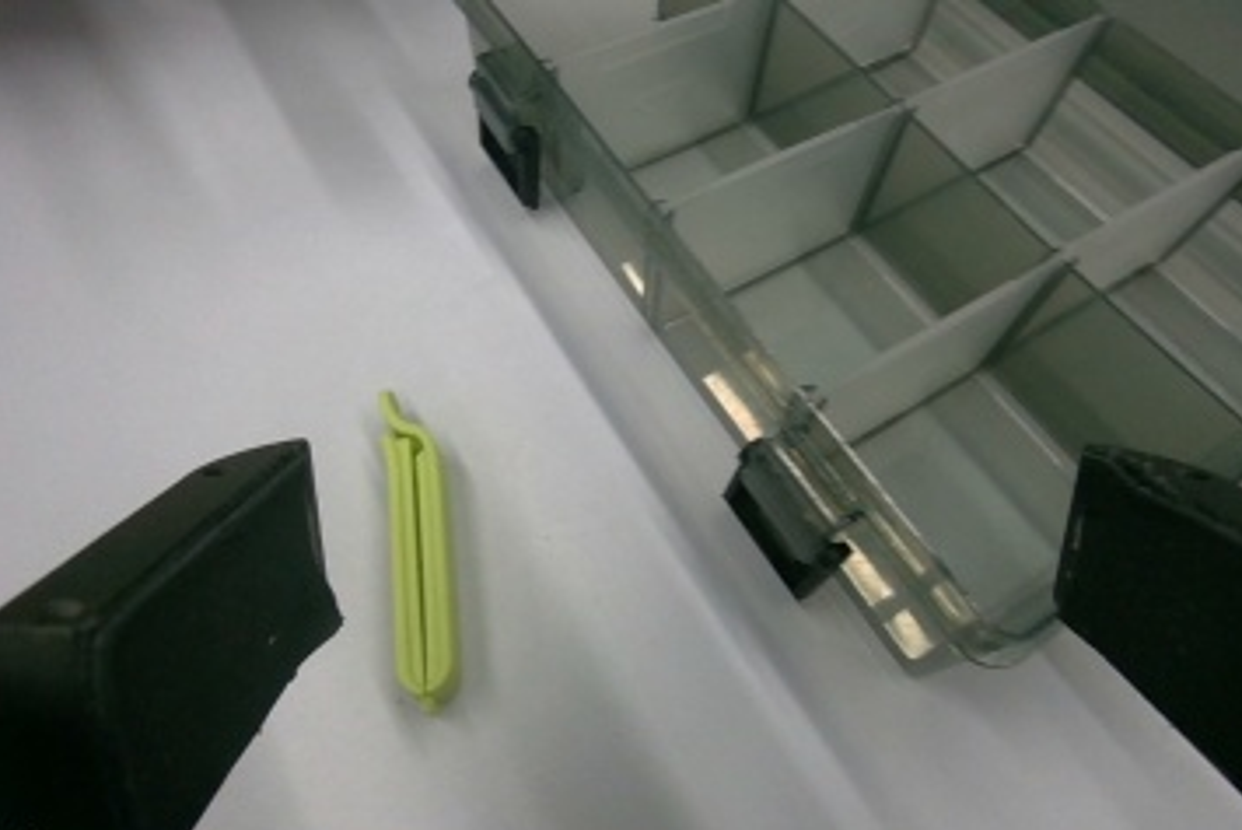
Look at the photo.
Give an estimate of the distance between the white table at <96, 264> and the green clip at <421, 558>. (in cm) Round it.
13 centimeters
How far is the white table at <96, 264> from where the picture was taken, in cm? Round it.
19 centimeters
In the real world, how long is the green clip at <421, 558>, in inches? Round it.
2 inches
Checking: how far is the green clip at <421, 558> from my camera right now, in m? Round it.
0.15 meters
